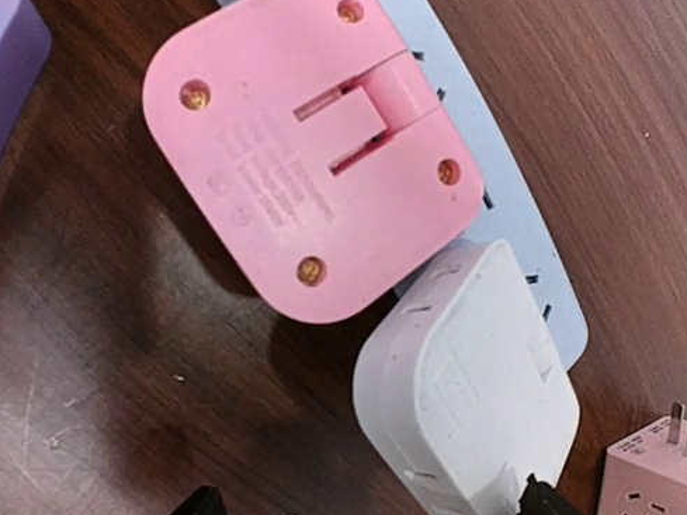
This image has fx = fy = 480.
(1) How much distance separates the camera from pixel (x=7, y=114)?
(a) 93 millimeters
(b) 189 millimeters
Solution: a
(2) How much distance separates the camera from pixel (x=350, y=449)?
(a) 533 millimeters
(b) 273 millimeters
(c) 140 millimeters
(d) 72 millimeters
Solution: c
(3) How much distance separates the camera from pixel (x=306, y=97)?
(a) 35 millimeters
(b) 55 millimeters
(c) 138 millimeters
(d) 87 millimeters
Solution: d
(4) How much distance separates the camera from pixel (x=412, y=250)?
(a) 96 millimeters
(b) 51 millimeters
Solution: a
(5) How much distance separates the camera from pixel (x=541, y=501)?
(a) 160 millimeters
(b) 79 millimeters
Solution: b
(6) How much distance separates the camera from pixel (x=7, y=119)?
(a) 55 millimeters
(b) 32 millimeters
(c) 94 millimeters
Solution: c
